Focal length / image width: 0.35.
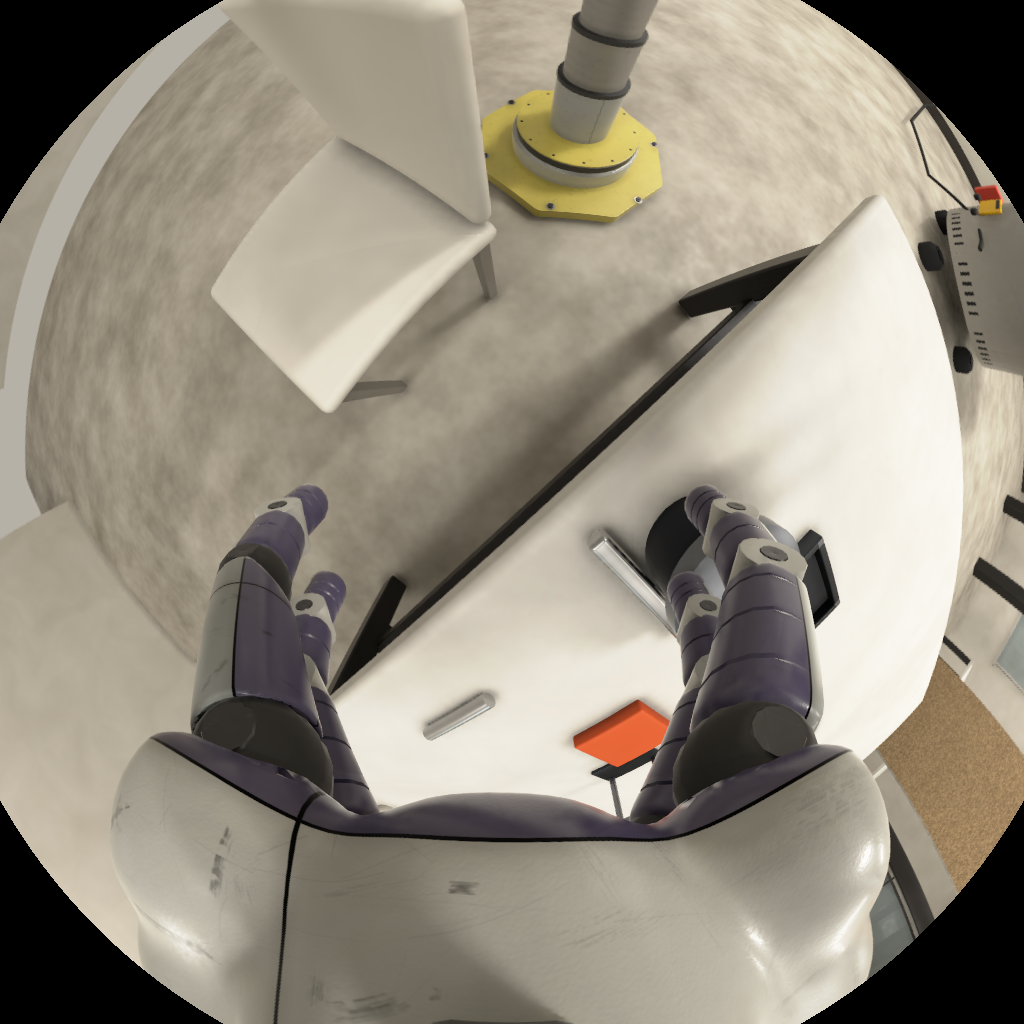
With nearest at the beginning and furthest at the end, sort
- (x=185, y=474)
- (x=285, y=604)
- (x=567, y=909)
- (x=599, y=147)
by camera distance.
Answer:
(x=567, y=909), (x=285, y=604), (x=599, y=147), (x=185, y=474)

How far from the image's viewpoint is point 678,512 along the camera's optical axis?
0.995ft

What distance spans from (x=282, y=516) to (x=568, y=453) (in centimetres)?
98.0

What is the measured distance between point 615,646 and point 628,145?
120.9 centimetres

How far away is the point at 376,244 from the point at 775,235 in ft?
4.40

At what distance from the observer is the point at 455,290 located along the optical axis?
0.88 m

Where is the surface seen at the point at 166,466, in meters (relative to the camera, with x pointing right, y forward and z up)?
(-1.552, 1.042, 0.204)

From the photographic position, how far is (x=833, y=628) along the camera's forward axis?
0.40 m

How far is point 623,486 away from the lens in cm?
31.5

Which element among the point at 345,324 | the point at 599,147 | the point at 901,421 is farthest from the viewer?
the point at 599,147

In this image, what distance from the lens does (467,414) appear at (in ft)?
3.33

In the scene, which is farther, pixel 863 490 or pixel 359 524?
pixel 359 524

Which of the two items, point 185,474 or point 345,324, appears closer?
point 345,324

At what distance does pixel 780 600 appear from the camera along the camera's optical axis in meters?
0.07

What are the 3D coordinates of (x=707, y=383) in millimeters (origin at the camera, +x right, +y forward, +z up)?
(182, 280, 119)

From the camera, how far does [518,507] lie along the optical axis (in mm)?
1122

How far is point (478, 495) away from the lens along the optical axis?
1107mm

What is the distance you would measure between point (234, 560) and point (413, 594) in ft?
3.99

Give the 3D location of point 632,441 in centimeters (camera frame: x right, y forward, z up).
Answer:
(11.0, 30.7, 6.4)

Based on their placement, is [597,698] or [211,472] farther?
[211,472]

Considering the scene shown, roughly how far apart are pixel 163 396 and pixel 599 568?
1.77 meters

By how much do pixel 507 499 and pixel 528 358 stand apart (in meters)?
0.44

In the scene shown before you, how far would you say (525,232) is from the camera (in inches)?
31.98
